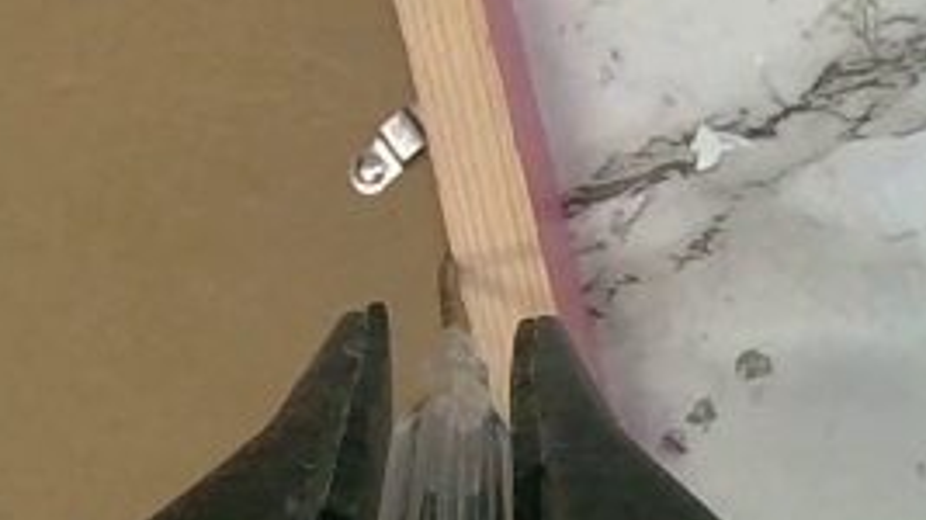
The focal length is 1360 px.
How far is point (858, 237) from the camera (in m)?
0.225
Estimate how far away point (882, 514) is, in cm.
21.9
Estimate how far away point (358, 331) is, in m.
0.141
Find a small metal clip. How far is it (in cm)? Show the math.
Position in the image: (400, 143)
Edges: (356, 190), (417, 119)
Span in the image = sqrt((417 - 356)^2 + (190 - 119)^2) = 94 px
Actual span ≈ 1.7 cm
Depth = focal length * actual span / span in the image = 1360 * 1.7 / 94 = 24.6 cm
